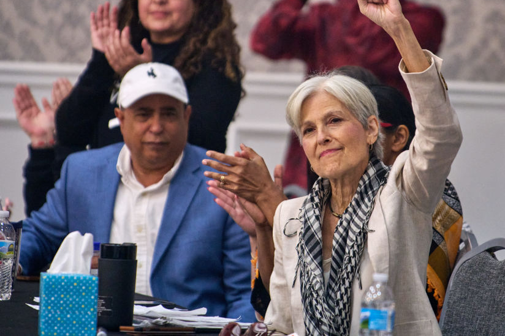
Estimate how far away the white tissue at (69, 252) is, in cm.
565.5
